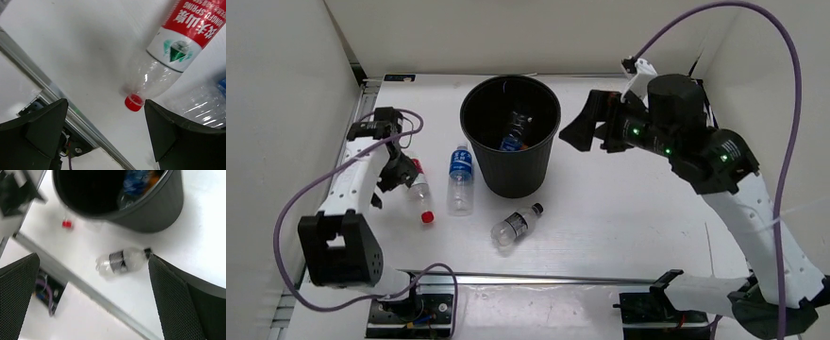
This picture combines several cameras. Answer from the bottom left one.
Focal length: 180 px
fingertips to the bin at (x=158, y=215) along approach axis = 179 mm
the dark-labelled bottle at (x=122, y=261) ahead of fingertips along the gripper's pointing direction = 172 mm
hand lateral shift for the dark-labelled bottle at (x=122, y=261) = Right: 62 mm
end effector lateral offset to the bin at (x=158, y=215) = Right: 117 mm
